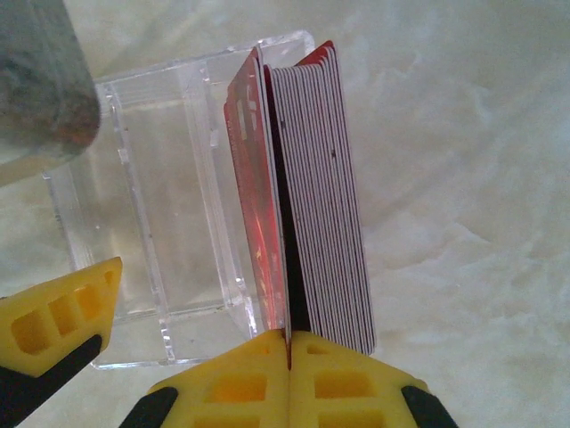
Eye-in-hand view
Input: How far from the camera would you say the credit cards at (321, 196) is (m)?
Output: 0.093m
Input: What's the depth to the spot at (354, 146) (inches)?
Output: 6.7in
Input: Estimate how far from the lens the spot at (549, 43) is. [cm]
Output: 16.4cm
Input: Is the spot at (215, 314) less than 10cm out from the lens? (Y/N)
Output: N
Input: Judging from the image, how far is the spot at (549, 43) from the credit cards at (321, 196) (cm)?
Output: 15.6cm
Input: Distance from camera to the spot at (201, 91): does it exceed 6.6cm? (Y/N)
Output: Y
